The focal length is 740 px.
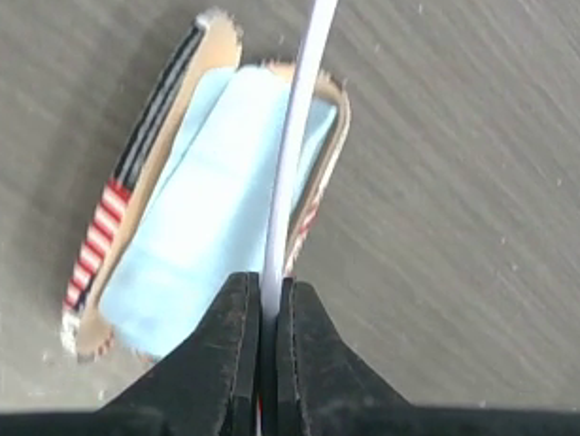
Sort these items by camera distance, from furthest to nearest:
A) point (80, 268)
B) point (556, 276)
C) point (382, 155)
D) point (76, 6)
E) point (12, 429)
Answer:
point (556, 276), point (382, 155), point (76, 6), point (80, 268), point (12, 429)

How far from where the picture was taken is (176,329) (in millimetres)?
334

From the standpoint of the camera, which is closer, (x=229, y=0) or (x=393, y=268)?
(x=229, y=0)

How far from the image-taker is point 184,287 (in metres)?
0.340

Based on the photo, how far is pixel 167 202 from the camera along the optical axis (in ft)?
1.121

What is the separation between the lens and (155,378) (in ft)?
0.307

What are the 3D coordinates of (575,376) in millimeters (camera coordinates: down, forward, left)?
(110, 518, -198)

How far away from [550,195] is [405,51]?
0.485 ft

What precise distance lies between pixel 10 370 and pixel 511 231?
30.3 centimetres

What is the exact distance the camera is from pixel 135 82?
339mm

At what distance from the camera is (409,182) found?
0.423 meters

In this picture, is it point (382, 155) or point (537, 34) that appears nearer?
point (382, 155)

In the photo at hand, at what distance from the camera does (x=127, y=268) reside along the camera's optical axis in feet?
1.108

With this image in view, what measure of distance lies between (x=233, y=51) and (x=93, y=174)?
0.279 ft

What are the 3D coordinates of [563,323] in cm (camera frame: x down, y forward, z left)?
(7.2, 50.3, -18.5)

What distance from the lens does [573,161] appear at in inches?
19.09

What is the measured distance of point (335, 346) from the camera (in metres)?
0.108

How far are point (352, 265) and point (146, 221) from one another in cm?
12.6

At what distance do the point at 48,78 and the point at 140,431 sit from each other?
30.7 centimetres

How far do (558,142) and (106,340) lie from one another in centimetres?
30.9

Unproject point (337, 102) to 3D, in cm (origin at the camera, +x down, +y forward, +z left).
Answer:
(-5.3, 34.1, -2.2)

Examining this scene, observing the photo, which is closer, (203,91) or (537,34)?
(203,91)

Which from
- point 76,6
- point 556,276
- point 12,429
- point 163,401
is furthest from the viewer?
point 556,276
